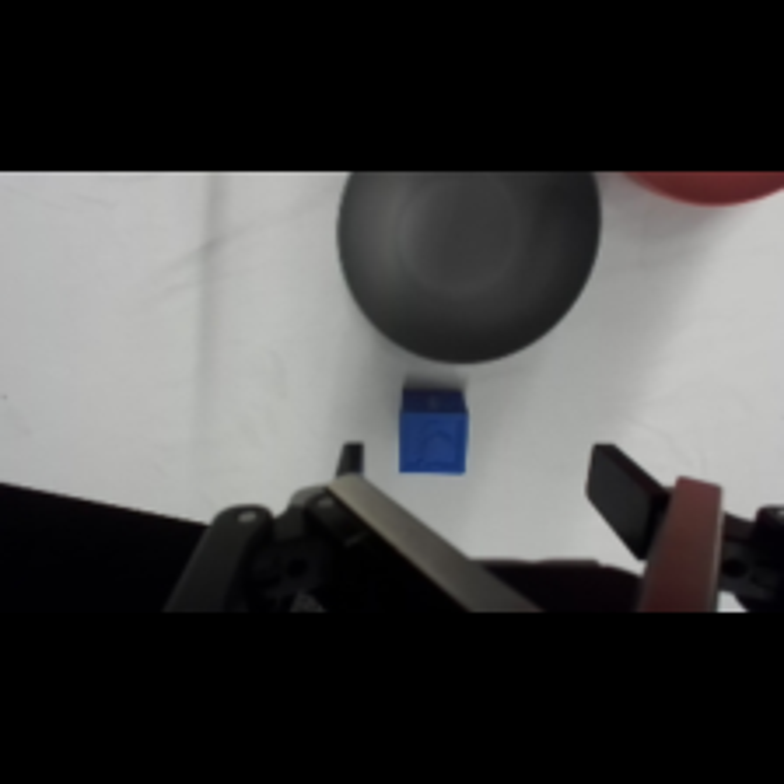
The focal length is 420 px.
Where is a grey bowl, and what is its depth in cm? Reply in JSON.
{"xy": [470, 264], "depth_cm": 34.5}
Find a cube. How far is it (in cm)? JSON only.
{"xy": [432, 432], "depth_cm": 35.1}
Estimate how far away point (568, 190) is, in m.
0.290
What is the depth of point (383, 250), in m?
0.334
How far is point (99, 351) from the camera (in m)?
0.390
